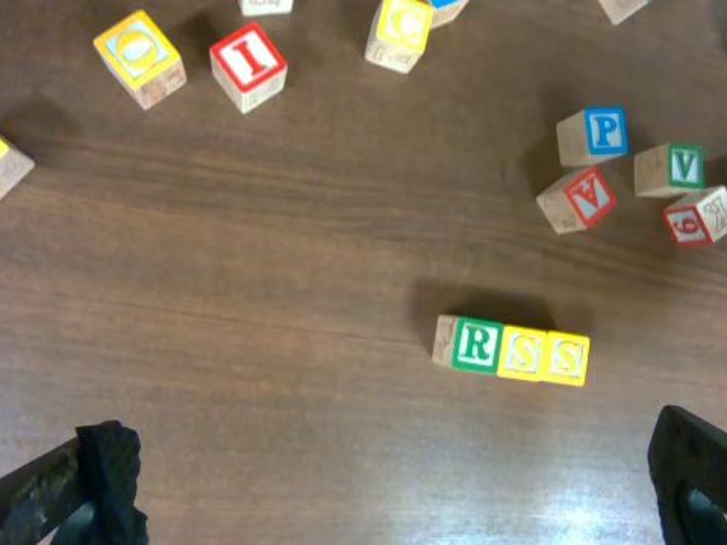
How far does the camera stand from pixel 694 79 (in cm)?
37.3

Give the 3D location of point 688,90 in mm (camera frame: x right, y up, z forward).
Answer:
(253, 142, 372)

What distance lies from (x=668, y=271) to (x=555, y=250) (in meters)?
0.098

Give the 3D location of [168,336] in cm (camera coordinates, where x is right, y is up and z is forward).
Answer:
(-10.9, -3.6, 27.8)

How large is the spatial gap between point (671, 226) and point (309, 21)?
29.4cm

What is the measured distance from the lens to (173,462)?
27.5cm

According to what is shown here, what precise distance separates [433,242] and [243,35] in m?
0.163

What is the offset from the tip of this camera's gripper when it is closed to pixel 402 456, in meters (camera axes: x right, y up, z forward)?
(0.022, -0.081, 0.210)

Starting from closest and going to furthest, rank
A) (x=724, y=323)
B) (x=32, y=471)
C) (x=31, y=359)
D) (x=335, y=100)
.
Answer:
(x=32, y=471) < (x=31, y=359) < (x=335, y=100) < (x=724, y=323)

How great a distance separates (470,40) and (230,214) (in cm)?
19.9

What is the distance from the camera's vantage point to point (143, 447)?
0.272 meters

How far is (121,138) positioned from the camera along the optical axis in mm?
279

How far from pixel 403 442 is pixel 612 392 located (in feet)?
0.516

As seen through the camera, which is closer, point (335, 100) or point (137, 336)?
point (137, 336)

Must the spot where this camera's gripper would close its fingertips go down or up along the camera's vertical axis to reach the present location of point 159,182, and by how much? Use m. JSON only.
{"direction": "up", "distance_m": 0.085}

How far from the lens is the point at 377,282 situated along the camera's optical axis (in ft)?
1.008

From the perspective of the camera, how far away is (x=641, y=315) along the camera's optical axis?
0.350 m

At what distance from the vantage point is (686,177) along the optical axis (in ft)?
1.086

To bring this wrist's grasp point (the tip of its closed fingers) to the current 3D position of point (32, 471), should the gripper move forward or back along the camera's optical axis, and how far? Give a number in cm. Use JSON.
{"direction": "back", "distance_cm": 2.0}

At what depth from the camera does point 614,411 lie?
0.341 m

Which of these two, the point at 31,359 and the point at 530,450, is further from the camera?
the point at 530,450

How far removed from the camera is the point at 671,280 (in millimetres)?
358

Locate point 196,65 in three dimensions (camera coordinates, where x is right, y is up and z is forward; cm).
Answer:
(-9.8, 12.1, 29.0)

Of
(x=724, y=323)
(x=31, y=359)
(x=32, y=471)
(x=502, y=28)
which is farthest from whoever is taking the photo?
(x=724, y=323)

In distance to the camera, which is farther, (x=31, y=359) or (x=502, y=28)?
(x=502, y=28)

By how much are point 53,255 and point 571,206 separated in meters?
0.304

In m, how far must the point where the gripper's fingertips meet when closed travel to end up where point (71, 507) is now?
0.051
